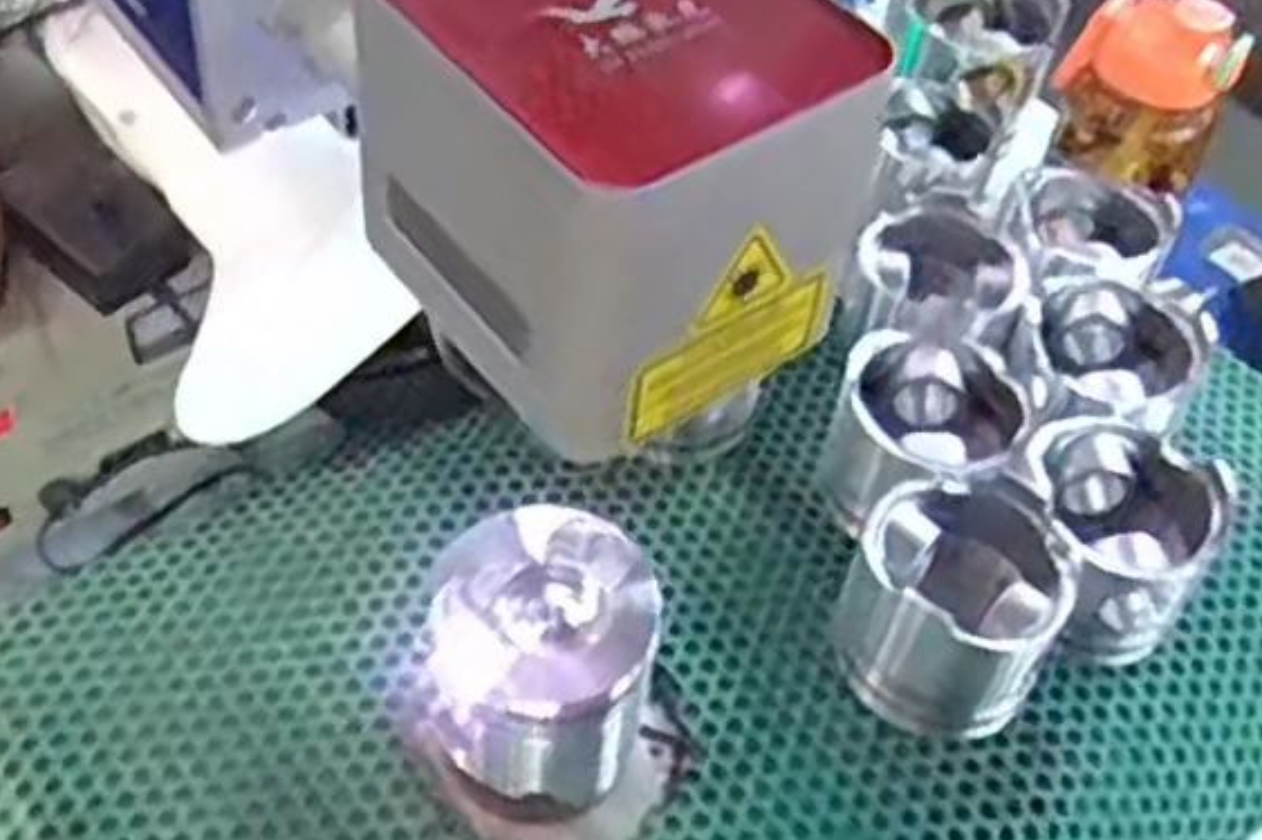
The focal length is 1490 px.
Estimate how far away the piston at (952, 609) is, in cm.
67.9
